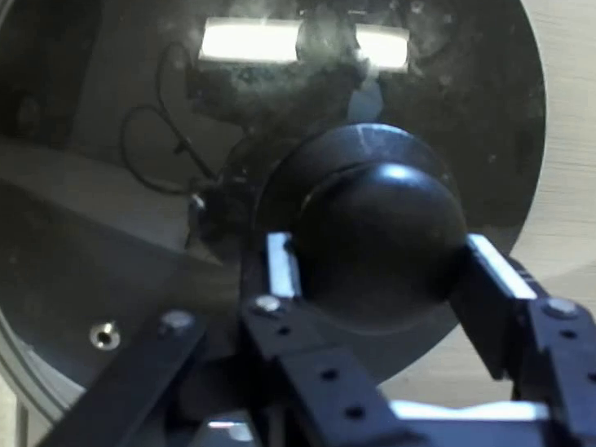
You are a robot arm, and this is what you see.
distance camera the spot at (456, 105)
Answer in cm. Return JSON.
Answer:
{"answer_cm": 20.7}
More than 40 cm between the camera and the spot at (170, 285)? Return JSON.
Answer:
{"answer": false}
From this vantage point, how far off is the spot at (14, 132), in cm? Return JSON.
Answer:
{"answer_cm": 18.9}
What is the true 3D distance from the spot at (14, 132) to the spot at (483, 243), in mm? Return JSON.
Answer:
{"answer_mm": 148}
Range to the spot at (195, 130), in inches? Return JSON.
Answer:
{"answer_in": 7.7}
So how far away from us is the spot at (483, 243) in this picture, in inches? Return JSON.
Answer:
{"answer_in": 6.4}
